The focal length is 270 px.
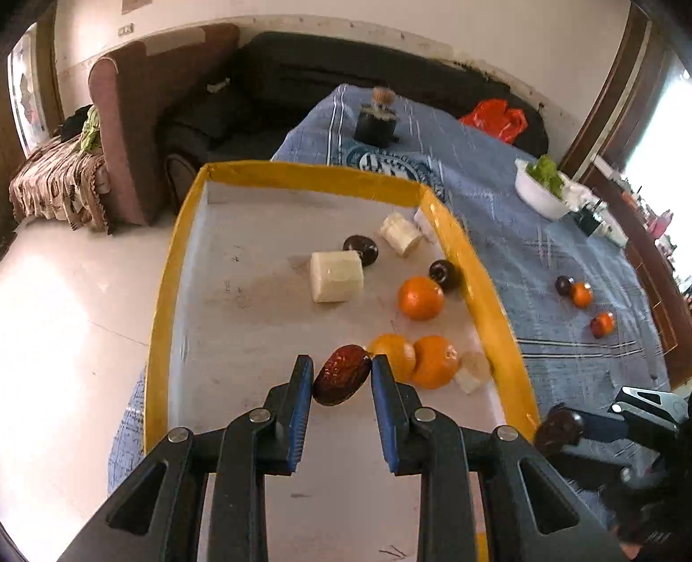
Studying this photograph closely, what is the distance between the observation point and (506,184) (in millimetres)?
436

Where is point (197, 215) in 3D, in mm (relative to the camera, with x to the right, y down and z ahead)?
(-122, -55, 198)

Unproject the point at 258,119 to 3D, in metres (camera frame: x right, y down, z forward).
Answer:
(-0.460, -0.866, 1.223)

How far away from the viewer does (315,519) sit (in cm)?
11.2

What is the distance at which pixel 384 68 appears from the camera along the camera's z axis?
44.43 inches

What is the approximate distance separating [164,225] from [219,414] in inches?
55.70

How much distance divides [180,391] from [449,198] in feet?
1.204

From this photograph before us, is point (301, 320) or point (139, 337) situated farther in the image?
point (139, 337)

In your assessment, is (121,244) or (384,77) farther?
(384,77)

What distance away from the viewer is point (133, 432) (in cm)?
11.3

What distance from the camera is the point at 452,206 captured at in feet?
1.084

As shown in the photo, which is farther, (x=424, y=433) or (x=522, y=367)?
(x=522, y=367)

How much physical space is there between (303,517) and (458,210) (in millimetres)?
360

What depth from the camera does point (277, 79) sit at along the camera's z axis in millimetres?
1157

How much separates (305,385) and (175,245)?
0.413ft

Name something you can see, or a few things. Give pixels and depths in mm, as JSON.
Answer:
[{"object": "plum", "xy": [564, 286], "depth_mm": 282}, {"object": "red date", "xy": [342, 380], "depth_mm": 111}, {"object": "dark jar", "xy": [376, 123], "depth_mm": 358}, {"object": "yellow-rimmed white tray", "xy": [255, 259], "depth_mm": 205}]

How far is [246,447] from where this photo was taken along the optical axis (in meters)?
0.061

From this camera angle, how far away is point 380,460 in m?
0.142
